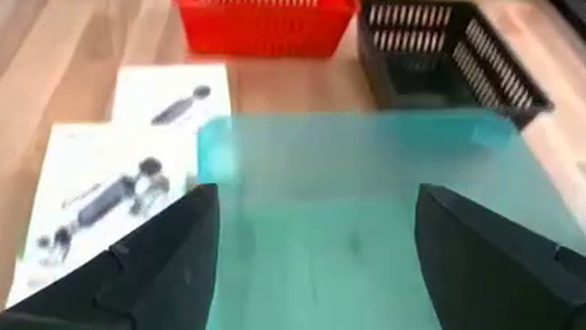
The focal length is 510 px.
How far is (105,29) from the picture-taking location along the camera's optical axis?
0.446 m

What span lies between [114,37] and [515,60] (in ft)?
1.080

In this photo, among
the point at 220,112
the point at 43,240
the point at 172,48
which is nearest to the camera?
the point at 43,240

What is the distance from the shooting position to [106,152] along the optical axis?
0.302 meters

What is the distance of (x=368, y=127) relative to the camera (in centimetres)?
29.9

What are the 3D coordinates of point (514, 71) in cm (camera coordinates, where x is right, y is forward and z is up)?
(16.3, 37.8, 6.9)

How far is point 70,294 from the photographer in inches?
2.45

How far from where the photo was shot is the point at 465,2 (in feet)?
1.438

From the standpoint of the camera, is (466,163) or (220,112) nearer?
(466,163)

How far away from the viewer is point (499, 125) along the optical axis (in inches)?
12.31

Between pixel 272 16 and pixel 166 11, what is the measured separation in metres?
0.128

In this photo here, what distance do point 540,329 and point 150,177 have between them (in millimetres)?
254

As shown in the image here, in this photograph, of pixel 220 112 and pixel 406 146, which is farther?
pixel 220 112

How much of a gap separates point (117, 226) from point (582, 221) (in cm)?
29.5

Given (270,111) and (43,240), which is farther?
(270,111)

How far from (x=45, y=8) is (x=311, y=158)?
0.319m

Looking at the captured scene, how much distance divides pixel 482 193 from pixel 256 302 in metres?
0.165

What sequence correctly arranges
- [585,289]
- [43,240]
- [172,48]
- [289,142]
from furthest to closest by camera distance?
[172,48] → [289,142] → [43,240] → [585,289]

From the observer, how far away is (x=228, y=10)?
1.325 ft

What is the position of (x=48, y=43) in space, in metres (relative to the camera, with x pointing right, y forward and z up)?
(-0.208, 0.421, 0.103)

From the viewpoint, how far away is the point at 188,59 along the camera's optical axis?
42.9cm

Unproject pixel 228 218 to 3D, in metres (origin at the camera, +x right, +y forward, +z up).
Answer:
(-0.040, 0.316, -0.032)

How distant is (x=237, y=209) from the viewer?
1.057ft
